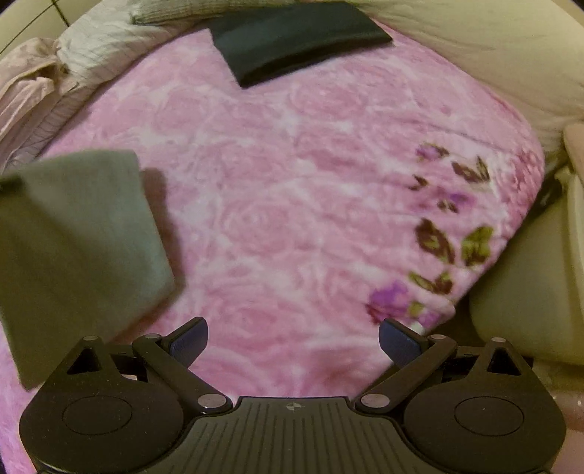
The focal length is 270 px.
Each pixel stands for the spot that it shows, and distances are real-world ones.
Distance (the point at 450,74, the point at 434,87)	7.5 cm
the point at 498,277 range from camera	57.3 cm
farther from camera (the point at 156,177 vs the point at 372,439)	The point at 156,177
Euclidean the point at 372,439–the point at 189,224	35.5 cm
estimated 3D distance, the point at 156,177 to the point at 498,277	79.1 cm
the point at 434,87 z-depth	40.3 cm
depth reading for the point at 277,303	31.0 cm
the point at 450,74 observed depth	41.5 cm
